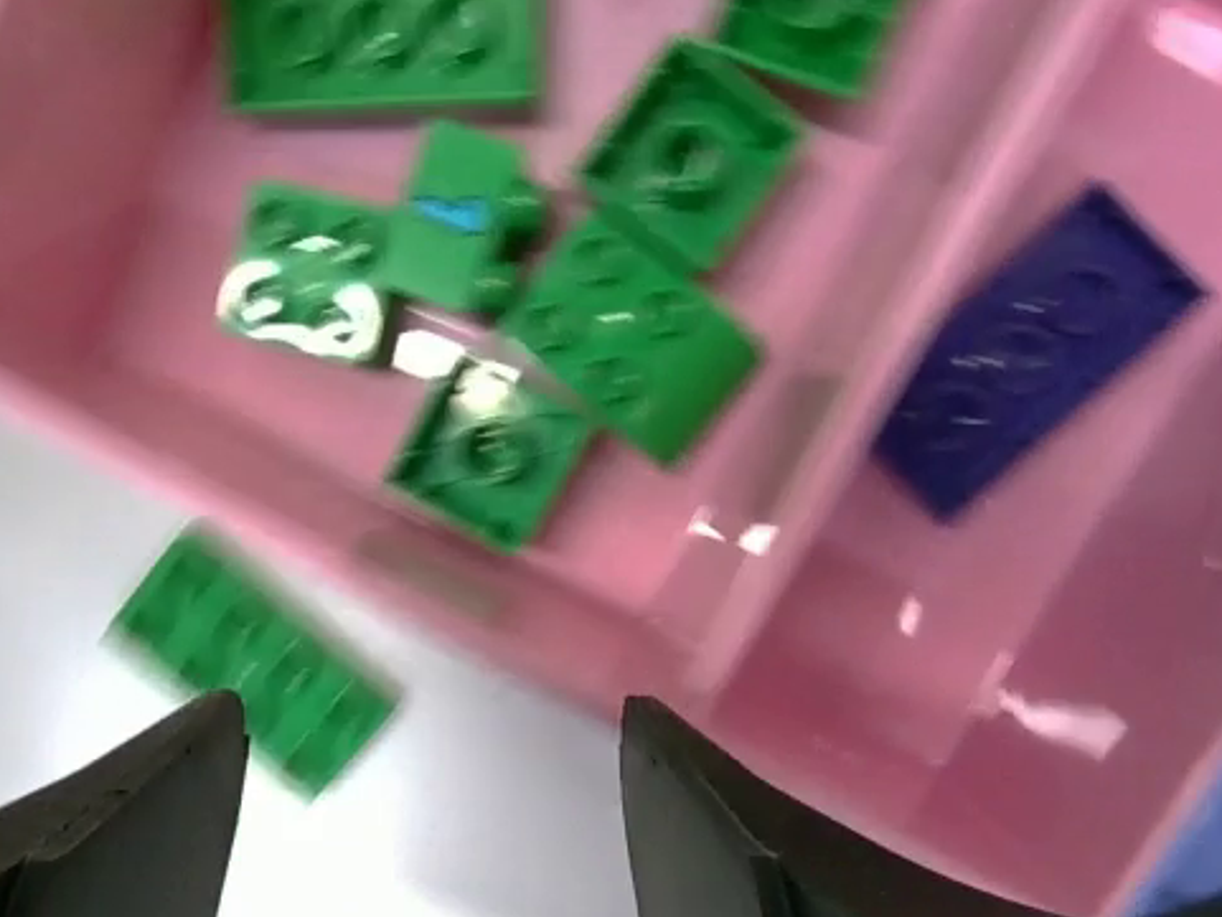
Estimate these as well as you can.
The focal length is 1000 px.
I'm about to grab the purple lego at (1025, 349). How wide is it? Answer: Around 31 mm.
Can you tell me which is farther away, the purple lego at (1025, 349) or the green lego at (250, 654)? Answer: The green lego.
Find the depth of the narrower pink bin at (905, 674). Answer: Around 216 mm.
